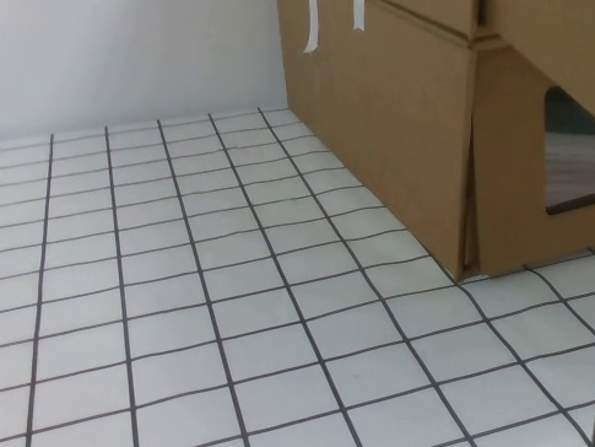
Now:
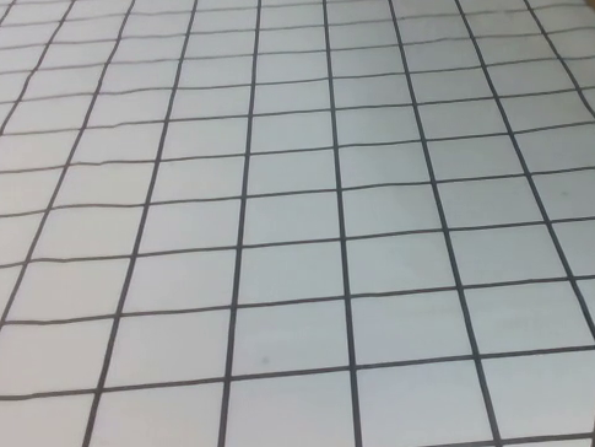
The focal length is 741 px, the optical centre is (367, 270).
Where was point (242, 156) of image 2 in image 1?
[27, 386]
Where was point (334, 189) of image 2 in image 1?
[127, 409]
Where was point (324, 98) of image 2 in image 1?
[115, 309]
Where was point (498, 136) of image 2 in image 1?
[292, 326]
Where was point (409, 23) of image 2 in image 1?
[200, 220]
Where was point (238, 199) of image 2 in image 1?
[23, 437]
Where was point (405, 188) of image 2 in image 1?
[202, 395]
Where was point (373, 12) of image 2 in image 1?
[164, 213]
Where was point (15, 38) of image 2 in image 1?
out of view
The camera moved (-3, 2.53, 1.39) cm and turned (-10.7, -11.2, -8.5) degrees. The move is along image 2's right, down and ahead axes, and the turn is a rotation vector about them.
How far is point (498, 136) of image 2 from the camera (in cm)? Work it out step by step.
In image 1: (292, 326)
Lens distortion: small
Corrected for the turn = (292, 326) rotated by (10.7, 11.2, 8.5) degrees = (440, 186)
Disparity in x = 440 - 498 = -58 px
Pixels from centre = 440 - 367 = 73 px
Depth = (focal length × move right - pixels from centre × move ahead) / disparity = (741 × (-3) - 73 × 1.39) / (-58) = (-2223 - 101.47) / (-58) = -2324.47 / (-58) = 40.1 cm
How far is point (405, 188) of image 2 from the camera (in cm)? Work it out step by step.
In image 1: (202, 395)
Lens distortion: small
Corrected for the turn = (202, 395) rotated by (10.7, 11.2, 8.5) degrees = (345, 240)
Disparity in x = 345 - 405 = -60 px
Pixels from centre = 345 - 367 = -22 px
Depth = (focal length × move right - pixels from centre × move ahead) / disparity = (741 × (-3) - (-22) × 1.39) / (-60) = (-2223 - (-30.58)) / (-60) = -2192.42 / (-60) = 36.5 cm
